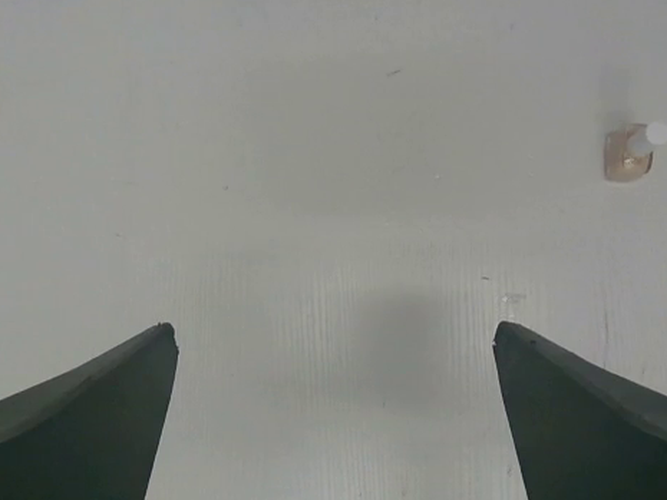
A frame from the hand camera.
**Question:** I want to know how far the small nail-polish bottle at (630, 156) is from the camera. [mm]
**Answer:** 384 millimetres

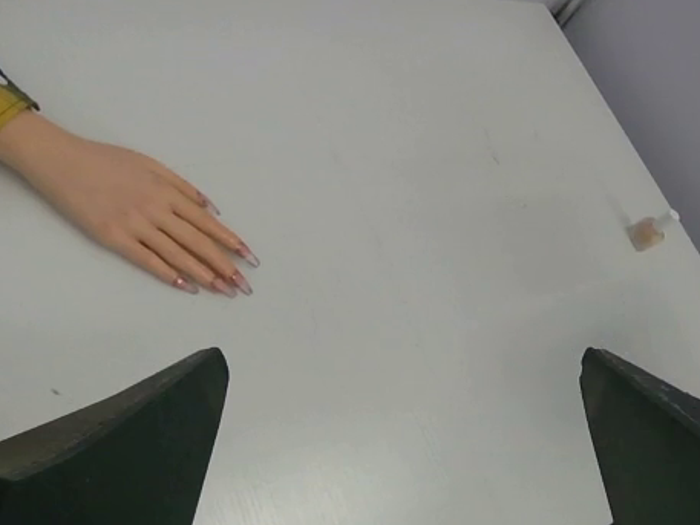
**Question:** I want to know how far the nails at (241, 282) is from the camera. [mm]
**Answer:** 512 millimetres

